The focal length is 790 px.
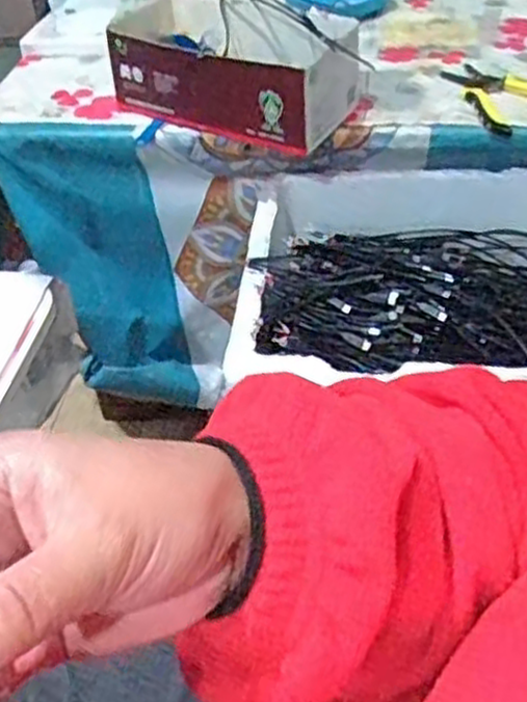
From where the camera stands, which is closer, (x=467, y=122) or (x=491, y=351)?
(x=491, y=351)

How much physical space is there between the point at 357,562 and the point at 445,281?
53.4cm

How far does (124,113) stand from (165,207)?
122 mm

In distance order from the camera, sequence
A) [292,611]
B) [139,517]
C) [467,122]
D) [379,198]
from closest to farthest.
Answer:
[139,517] → [292,611] → [467,122] → [379,198]

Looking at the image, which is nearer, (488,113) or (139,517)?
(139,517)

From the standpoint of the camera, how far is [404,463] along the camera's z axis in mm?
274

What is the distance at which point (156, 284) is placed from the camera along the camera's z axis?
3.319 feet

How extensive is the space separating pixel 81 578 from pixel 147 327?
845mm

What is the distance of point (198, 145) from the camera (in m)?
0.84

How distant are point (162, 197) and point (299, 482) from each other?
2.272ft

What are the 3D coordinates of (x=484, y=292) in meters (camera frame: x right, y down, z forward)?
(0.216, -0.058, 0.780)

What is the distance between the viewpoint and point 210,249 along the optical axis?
3.186 ft

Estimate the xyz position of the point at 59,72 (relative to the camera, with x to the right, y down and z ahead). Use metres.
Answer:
(-0.252, -0.345, 0.950)

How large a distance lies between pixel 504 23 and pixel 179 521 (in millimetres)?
948

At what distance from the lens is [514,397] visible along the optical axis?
1.230 ft

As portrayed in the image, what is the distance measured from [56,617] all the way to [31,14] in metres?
1.01

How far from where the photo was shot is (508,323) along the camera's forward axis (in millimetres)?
765

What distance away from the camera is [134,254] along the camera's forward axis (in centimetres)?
97.9

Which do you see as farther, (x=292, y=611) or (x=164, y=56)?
(x=164, y=56)

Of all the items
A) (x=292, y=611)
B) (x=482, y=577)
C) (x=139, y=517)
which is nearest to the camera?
(x=139, y=517)

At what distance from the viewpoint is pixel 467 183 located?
864mm

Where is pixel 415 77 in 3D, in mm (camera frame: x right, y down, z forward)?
(171, -309, 881)

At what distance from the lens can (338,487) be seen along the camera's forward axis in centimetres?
26.4
